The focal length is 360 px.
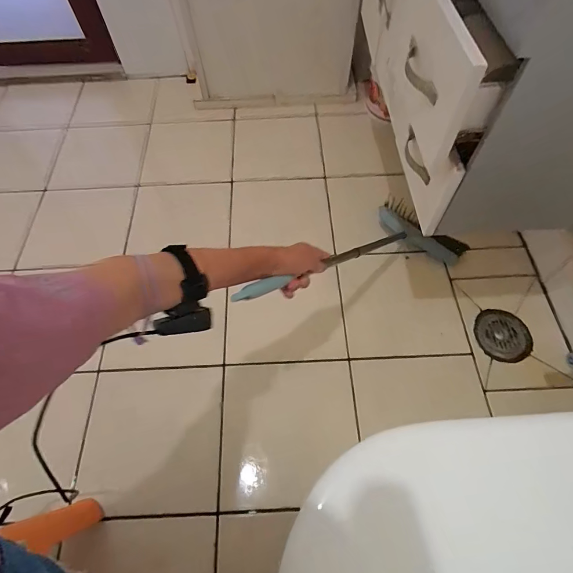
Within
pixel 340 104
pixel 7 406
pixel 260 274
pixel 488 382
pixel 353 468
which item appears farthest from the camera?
pixel 340 104

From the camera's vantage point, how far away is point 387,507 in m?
0.35

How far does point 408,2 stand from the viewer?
2.422 ft

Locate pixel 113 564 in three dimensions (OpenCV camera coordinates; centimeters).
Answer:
(-32.9, 53.0, 68.1)

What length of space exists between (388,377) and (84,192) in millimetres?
1124

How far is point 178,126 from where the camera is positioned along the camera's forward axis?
1.34 metres

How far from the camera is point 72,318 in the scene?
0.852ft

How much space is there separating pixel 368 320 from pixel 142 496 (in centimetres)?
64.1

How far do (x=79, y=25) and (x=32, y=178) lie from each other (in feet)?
2.19

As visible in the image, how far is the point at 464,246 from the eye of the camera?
3.332 ft

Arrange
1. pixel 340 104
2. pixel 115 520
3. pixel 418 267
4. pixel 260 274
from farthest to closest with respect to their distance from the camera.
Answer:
1. pixel 340 104
2. pixel 418 267
3. pixel 115 520
4. pixel 260 274

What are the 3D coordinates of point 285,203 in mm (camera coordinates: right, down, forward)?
(-3, -293, 1257)

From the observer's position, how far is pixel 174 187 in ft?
3.94

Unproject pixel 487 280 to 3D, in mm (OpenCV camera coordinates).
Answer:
(549, -15, 977)

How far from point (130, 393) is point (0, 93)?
159.7 centimetres

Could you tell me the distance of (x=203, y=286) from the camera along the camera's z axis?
1.410ft

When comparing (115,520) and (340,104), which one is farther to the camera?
(340,104)

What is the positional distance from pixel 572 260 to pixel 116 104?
1.82 metres

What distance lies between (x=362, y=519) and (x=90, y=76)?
1.86 meters

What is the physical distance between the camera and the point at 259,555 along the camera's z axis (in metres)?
0.68

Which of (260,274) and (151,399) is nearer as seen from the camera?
(260,274)

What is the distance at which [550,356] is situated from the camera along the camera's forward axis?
86.4 centimetres
